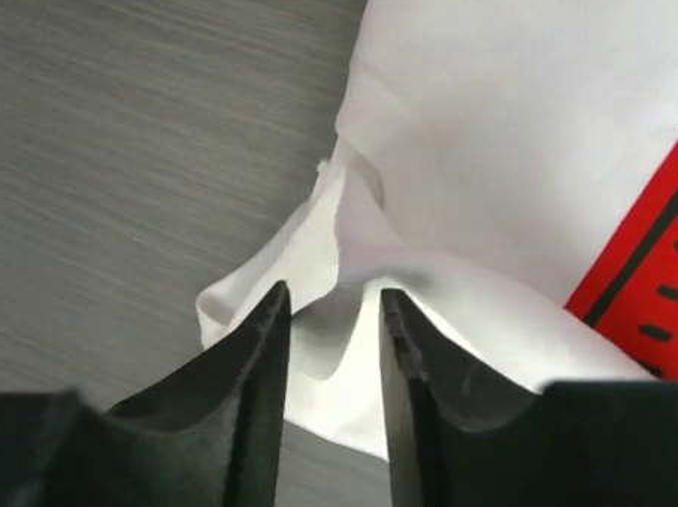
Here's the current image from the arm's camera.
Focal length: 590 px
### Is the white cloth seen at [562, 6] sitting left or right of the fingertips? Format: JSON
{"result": "right"}

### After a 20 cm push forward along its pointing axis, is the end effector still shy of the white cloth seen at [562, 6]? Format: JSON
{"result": false}

